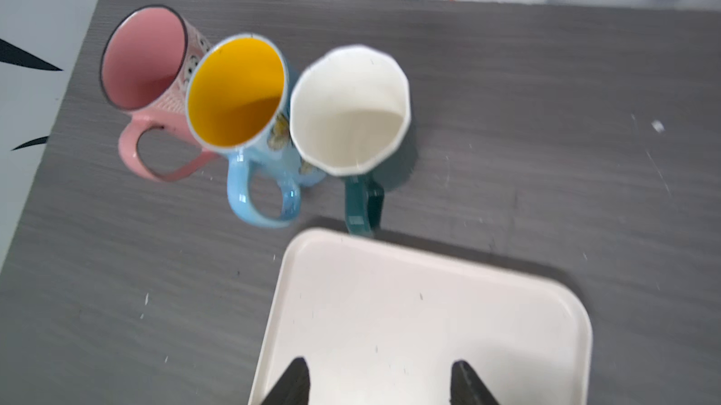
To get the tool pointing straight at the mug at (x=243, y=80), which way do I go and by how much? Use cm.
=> 11.1 to the left; 5.8 up
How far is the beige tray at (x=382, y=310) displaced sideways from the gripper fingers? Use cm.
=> 0.5 to the right
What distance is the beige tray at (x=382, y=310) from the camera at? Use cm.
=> 28.1
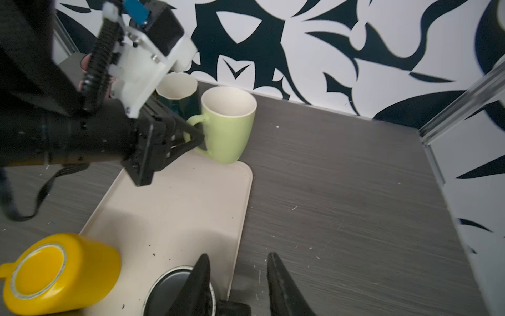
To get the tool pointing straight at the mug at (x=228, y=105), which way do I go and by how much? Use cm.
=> 1.7 to the left; 2.9 up
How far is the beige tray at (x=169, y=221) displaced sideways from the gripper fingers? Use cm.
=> 13.2 to the left
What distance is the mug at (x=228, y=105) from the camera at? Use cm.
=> 30.1
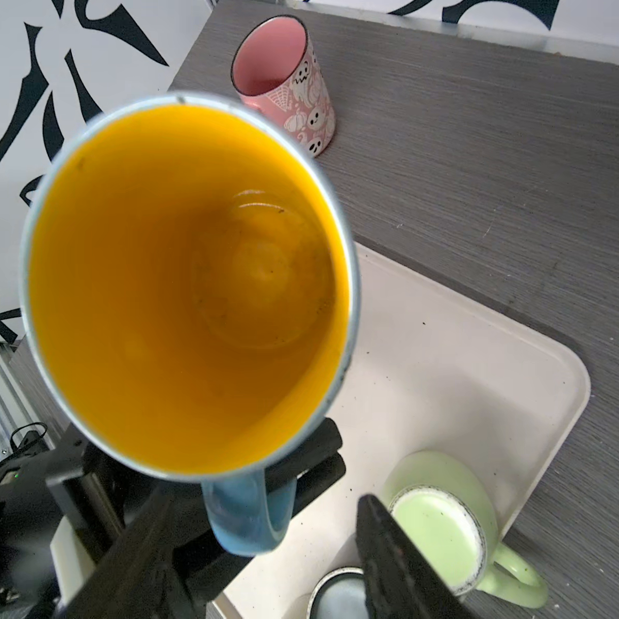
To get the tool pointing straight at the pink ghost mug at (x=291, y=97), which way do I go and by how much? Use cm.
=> 2.9 to the right; 11.2 up
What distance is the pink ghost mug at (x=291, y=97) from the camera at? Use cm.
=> 35.1
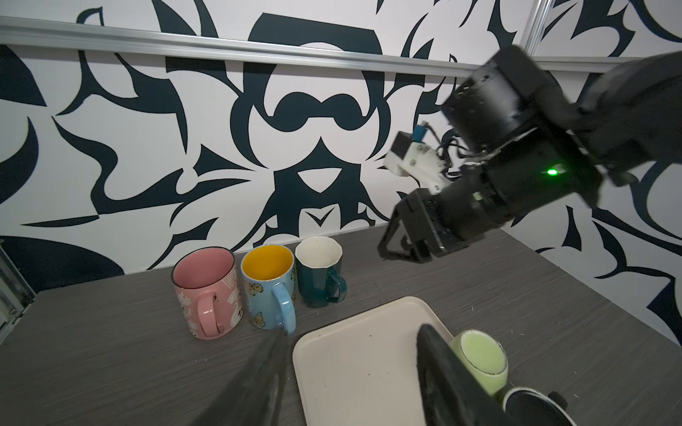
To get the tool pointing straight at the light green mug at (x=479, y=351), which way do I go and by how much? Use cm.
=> 17.1 to the right; 21.2 down
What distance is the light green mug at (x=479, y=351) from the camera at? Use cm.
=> 31.0
